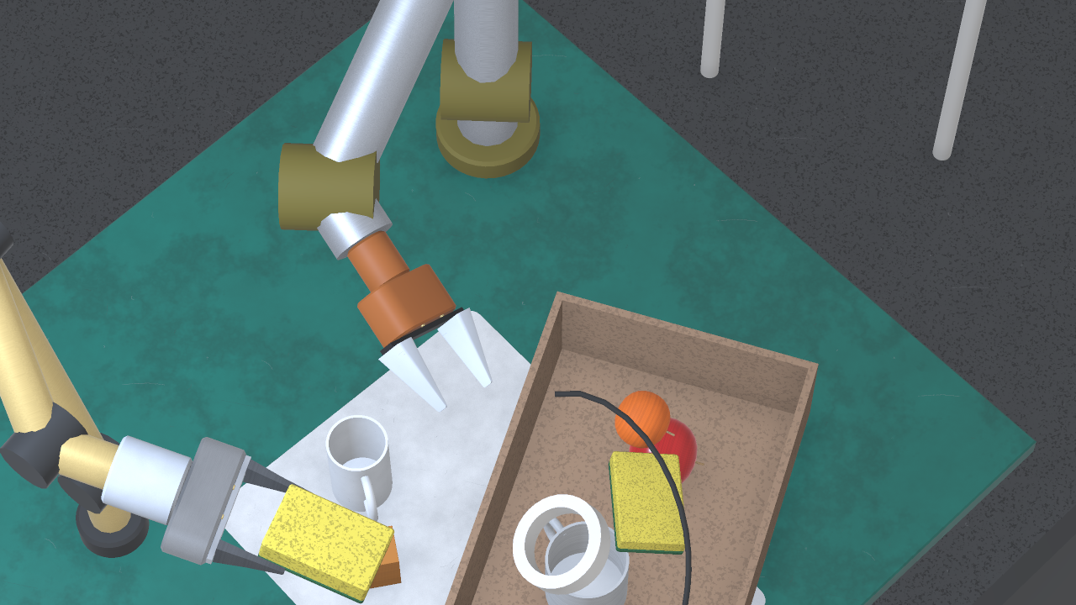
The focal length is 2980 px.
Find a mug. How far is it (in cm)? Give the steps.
Pixel: (359, 464)
Edges: (329, 472), (390, 465)
Apparent span = √((390 − 329)² + (472 − 465)²) = 61 px
True span ≈ 6.7 cm
Depth = focal length × true span ÷ apparent span = 2980 × 6.7 ÷ 61 = 327.3 cm
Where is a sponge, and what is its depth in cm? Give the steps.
Pixel: (645, 503)
Edges: (612, 506), (674, 500)
Apparent span = √((674 − 612)² + (506 − 500)²) = 62 px
True span ≈ 7.0 cm
Depth = focal length × true span ÷ apparent span = 2980 × 7.0 ÷ 62 = 336.5 cm
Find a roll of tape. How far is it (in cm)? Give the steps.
Pixel: (535, 527)
Edges: (534, 584), (588, 504)
Apparent span = √((588 − 534)² + (584 − 504)²) = 97 px
True span ≈ 10.2 cm
Depth = focal length × true span ÷ apparent span = 2980 × 10.2 ÷ 97 = 313.4 cm
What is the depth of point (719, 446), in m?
3.346
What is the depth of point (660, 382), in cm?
338.5
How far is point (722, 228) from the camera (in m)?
3.484
